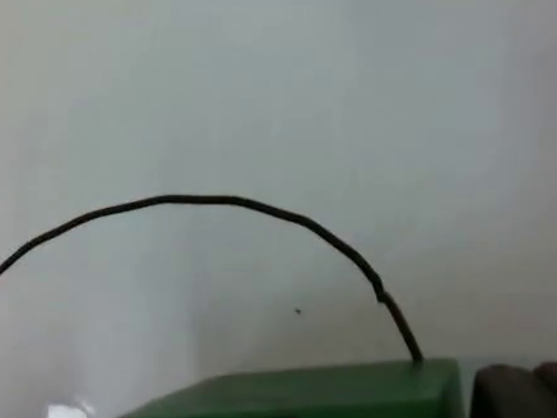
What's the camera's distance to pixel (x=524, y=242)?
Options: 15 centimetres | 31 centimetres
15 centimetres
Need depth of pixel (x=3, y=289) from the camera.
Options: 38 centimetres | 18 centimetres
18 centimetres
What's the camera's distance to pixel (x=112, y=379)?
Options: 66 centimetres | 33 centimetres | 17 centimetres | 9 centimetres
17 centimetres
